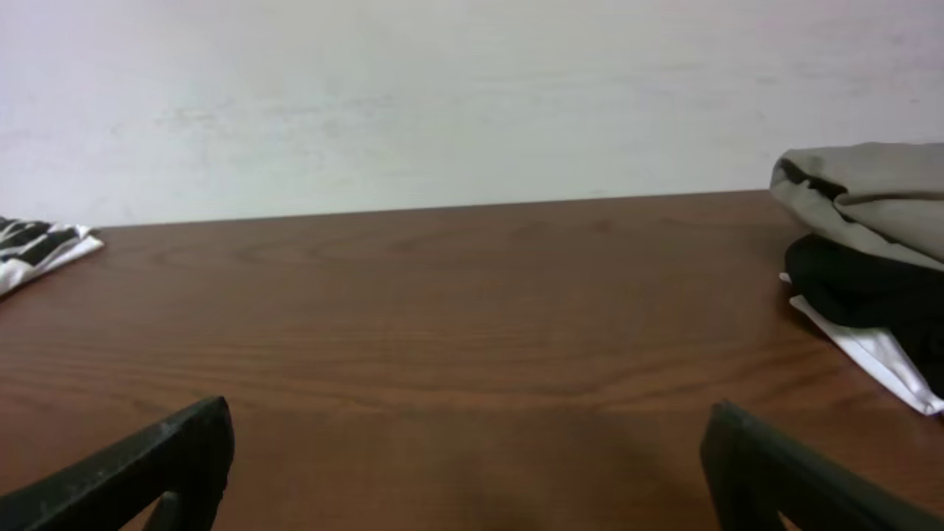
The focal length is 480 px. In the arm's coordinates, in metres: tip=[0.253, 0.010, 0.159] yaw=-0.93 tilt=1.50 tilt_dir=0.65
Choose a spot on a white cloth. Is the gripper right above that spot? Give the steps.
White cloth: pixel (870, 345)
Spot straight below the gripper: below the image
Error right in the image ≈ 0.242 m
Error up in the image ≈ 0.180 m
Image right, in the arm's axes = (cos(yaw), sin(yaw)) = (cos(-0.93), sin(-0.93)) = (0.598, -0.802)
Image up, in the arm's axes = (-sin(yaw), cos(yaw)) = (0.802, 0.598)
Move = error right × image right + error up × image up = 0.242 × (0.598, -0.802) + 0.180 × (0.802, 0.598) = (0.289, -0.086) m
Target = tip + move = (0.253, 0.010) + (0.289, -0.086) = (0.542, -0.076) m
Distance to move = √(0.289² + (-0.086)²) = 0.302 m
Lined up (within 0.02 m)? 0.302 ≥ 0.02, so no
